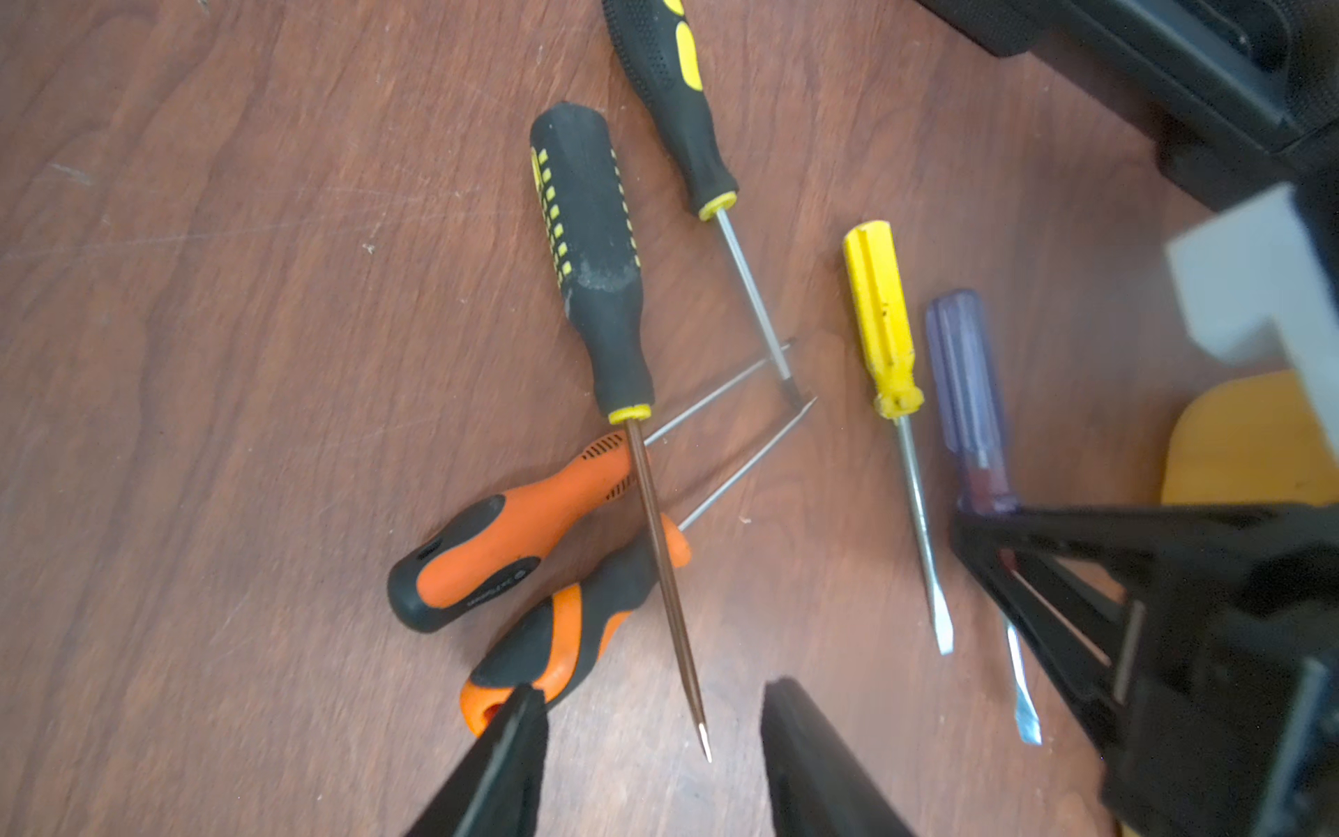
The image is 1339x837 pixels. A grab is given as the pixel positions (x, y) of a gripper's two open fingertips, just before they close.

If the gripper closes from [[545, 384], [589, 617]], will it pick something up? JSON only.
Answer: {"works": false, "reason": "blocked"}

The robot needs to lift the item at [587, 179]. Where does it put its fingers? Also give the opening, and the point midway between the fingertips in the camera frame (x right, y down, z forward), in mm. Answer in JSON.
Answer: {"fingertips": [[554, 403], [673, 430]], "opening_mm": 41, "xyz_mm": [-15, -4, 157]}

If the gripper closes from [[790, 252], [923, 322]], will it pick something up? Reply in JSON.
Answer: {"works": false, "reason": "blocked"}

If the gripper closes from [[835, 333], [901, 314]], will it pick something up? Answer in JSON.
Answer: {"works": true}

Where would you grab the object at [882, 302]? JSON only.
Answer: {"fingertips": [[794, 300], [918, 264]]}

